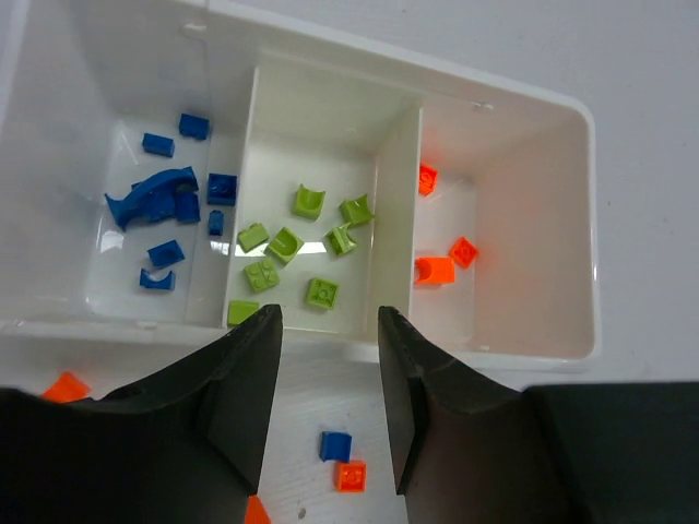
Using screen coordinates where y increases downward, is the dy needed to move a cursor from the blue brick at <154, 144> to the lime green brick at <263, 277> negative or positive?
Positive
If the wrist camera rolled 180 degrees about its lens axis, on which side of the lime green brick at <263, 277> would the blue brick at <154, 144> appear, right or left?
Right
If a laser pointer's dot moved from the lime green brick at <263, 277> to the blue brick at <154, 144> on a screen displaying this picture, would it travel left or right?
Left
